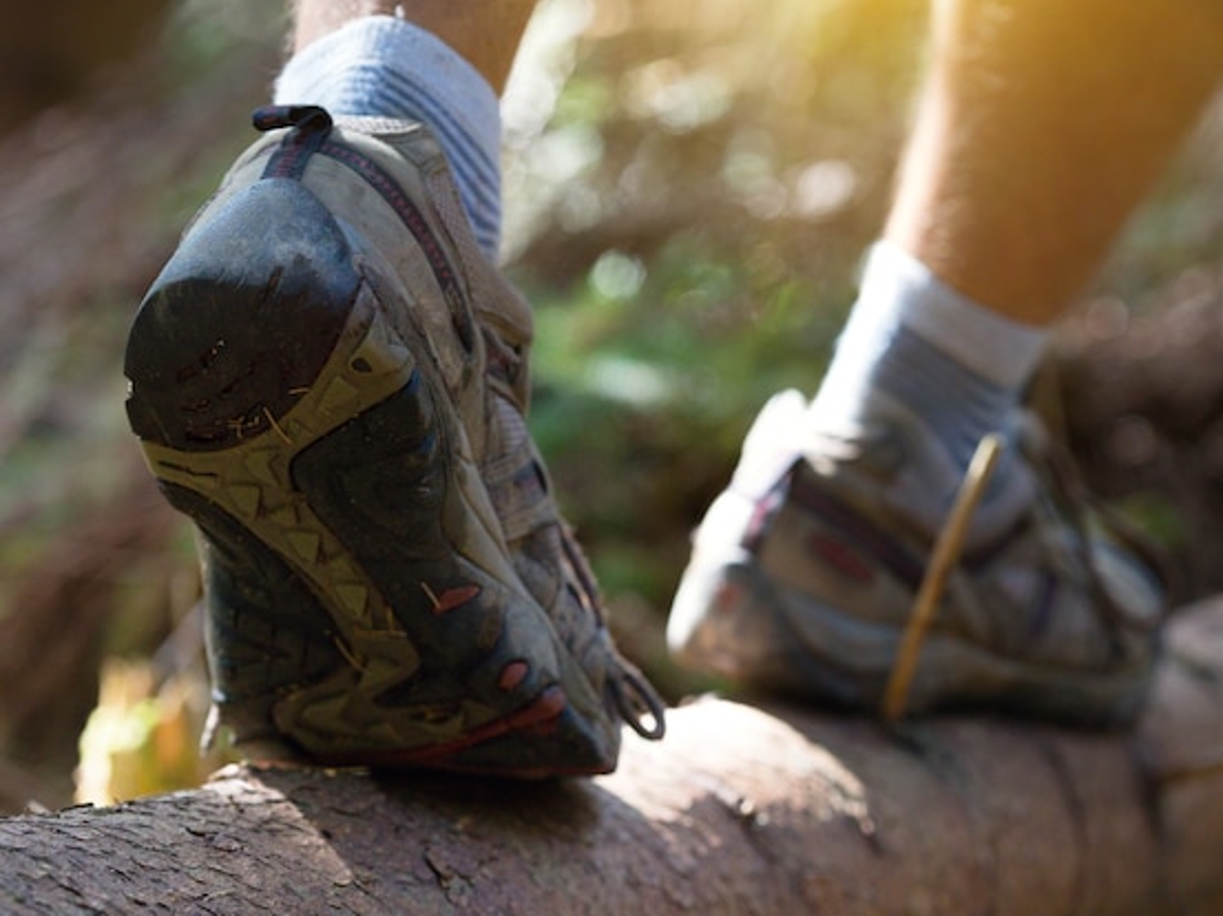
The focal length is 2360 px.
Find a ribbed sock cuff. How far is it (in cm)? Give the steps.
Pixel: (410, 94)
Endpoints: (326, 36), (498, 169)
Apparent size = √((498 − 326)² + (169 − 36)²) = 217 px
Actual size ≈ 7.5 cm
Depth = focal length × actual size / apparent size = 2360 × 7.5 / 217 = 81.6 cm
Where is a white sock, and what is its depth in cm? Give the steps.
Pixel: (934, 375)
Endpoints: (865, 266), (1022, 505)
Apparent size = √((1022 − 865)² + (505 − 266)²) = 286 px
Actual size ≈ 12.6 cm
Depth = focal length × actual size / apparent size = 2360 × 12.6 / 286 = 104.0 cm
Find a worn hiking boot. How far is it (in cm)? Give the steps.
Pixel: (372, 472)
Endpoints: (259, 113), (478, 771)
Apparent size = √((478 − 259)² + (771 − 113)²) = 693 px
Actual size ≈ 22.1 cm
Depth = focal length × actual size / apparent size = 2360 × 22.1 / 693 = 75.3 cm
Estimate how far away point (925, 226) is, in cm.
103.6
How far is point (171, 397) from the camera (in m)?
0.71
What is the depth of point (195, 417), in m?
0.71
